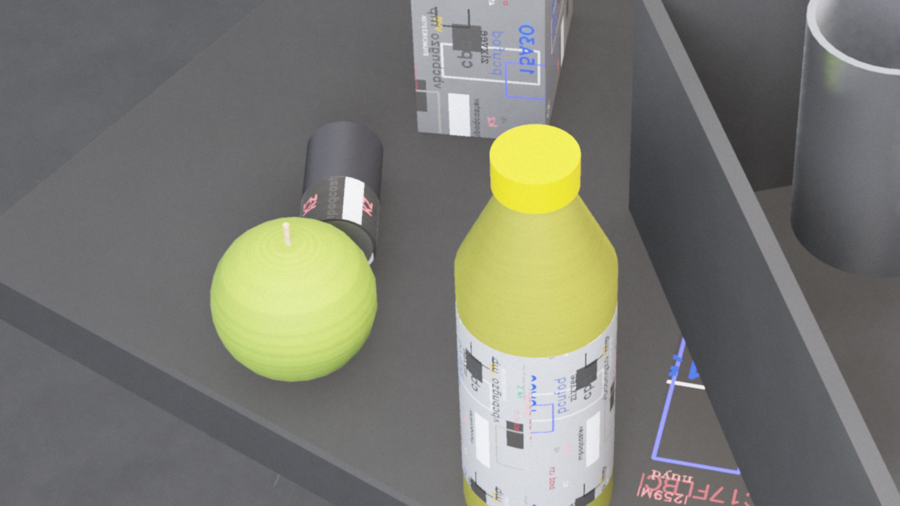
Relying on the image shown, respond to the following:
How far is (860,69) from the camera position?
828mm

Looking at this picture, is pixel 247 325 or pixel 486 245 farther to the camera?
pixel 247 325

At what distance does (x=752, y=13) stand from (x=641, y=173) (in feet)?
0.269

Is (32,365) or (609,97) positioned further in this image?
(32,365)

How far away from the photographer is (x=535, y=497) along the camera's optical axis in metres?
0.862

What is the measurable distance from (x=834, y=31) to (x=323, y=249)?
21.1cm

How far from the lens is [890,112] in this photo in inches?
32.89

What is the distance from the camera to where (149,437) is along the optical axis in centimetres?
200.9

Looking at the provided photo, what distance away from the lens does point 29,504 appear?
1.960 m

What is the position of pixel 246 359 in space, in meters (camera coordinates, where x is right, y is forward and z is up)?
(-0.079, 0.920, -0.041)

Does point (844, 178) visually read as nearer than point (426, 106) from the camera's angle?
Yes

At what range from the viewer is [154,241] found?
3.300 ft

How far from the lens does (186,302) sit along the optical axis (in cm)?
97.9

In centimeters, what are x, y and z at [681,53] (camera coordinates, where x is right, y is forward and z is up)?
(8.8, 89.6, 7.5)

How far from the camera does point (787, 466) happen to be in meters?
0.835

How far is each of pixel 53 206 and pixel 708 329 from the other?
298 mm

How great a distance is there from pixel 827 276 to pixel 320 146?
219 millimetres
